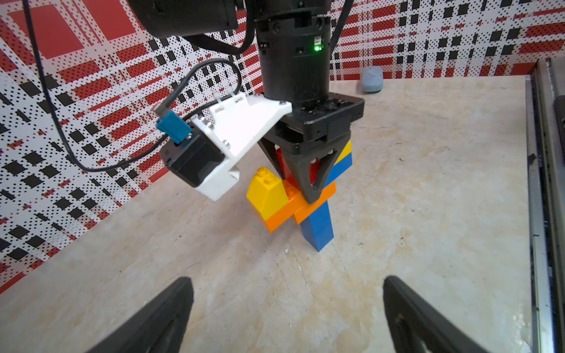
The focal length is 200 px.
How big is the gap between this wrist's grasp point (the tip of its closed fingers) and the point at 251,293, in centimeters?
19.8

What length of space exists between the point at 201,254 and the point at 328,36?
0.335m

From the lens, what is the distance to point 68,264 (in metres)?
0.397

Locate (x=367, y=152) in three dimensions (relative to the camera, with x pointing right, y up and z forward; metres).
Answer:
(0.165, 0.040, 0.401)

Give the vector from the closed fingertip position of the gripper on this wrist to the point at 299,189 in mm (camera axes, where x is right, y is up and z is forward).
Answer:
(15, 35, 114)

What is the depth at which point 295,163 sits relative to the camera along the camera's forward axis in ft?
0.538

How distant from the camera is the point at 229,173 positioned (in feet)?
0.477

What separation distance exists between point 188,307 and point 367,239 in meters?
0.240

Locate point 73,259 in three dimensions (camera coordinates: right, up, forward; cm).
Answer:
(-43.5, -16.3, 40.6)

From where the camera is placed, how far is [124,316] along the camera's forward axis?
286 millimetres

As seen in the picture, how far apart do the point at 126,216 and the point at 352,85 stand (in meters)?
0.738

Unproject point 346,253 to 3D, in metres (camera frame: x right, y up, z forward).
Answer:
(0.082, -0.100, 0.267)

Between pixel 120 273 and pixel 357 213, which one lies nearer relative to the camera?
pixel 357 213

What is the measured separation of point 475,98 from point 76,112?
888mm

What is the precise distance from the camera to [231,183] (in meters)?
0.150

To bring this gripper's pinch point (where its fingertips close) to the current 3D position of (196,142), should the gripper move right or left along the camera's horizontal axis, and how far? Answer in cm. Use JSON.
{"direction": "left", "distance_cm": 5.7}

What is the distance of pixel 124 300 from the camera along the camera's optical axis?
11.99 inches

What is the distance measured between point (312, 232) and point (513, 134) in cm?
39.2

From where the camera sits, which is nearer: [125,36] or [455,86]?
[125,36]

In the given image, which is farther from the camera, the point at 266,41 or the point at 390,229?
the point at 390,229

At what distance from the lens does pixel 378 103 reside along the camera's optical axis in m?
0.536

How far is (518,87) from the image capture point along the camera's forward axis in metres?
0.430

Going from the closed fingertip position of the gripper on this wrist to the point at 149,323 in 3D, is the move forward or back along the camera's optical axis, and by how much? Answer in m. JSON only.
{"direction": "back", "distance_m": 0.027}

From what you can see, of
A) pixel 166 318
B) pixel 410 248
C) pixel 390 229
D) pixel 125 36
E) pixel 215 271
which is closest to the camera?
pixel 166 318

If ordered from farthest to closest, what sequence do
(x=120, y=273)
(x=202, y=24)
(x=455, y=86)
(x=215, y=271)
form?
(x=455, y=86) → (x=120, y=273) → (x=215, y=271) → (x=202, y=24)

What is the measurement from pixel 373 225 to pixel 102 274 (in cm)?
47.1

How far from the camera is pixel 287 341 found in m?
0.215
